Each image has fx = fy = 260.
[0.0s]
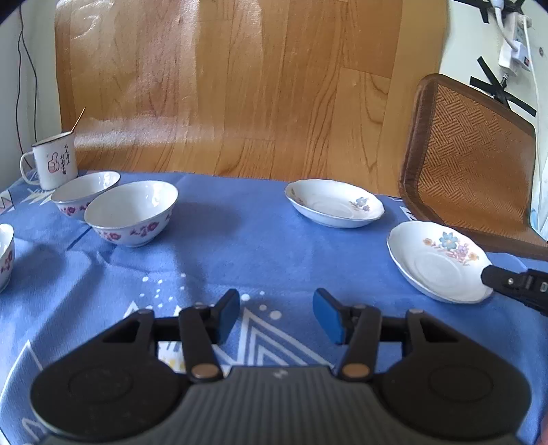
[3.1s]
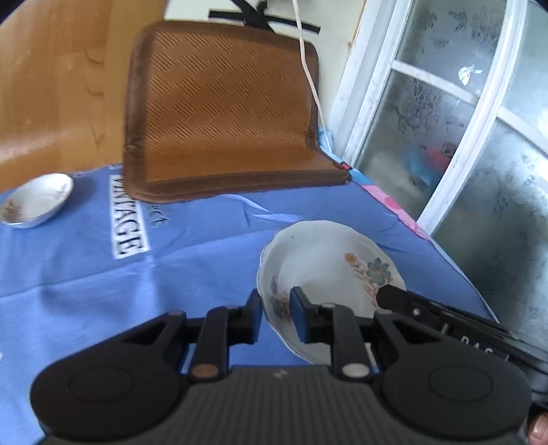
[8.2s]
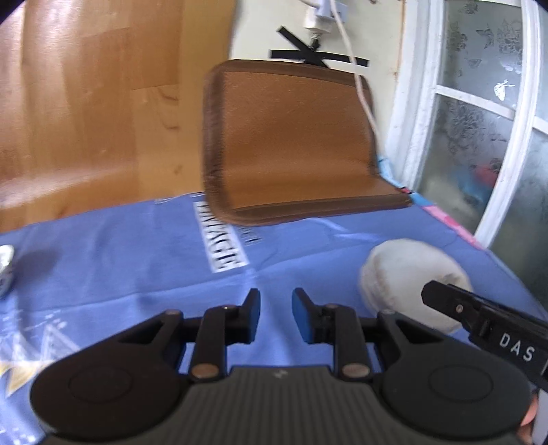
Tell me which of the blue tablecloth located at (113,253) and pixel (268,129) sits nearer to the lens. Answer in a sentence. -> Comparing the blue tablecloth located at (113,253) with pixel (268,129), the nearer to the camera is the blue tablecloth located at (113,253).
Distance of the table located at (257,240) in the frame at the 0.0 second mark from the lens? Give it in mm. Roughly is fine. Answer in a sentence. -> The z-distance from the camera to the table located at (257,240) in the frame at the 0.0 second mark is 232 mm.
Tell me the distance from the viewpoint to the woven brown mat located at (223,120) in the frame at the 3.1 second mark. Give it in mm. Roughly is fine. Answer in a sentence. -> From the lens, the woven brown mat located at (223,120) in the frame at the 3.1 second mark is about 396 mm away.
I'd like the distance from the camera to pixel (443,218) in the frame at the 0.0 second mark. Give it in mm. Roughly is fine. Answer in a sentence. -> The picture puts pixel (443,218) in the frame at the 0.0 second mark at a depth of 305 mm.
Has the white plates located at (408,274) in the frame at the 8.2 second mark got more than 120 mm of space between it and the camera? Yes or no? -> Yes
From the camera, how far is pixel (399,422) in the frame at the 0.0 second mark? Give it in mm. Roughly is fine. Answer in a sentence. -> As far as I can tell, pixel (399,422) in the frame at the 0.0 second mark is 39 mm from the camera.
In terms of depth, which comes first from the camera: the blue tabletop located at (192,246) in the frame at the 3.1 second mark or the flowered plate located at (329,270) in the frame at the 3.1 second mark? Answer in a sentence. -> Weighing the blue tabletop located at (192,246) in the frame at the 3.1 second mark against the flowered plate located at (329,270) in the frame at the 3.1 second mark for camera distance, the nearer is the flowered plate.
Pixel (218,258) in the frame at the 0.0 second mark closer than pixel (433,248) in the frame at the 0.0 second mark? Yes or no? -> Yes
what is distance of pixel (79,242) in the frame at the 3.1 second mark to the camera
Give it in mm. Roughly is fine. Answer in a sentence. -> Relative to the camera, pixel (79,242) in the frame at the 3.1 second mark sits at a depth of 196 mm.
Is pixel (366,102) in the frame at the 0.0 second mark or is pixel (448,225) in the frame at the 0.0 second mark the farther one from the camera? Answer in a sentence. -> Out of pixel (366,102) in the frame at the 0.0 second mark and pixel (448,225) in the frame at the 0.0 second mark, the one further from the camera is pixel (366,102) in the frame at the 0.0 second mark.
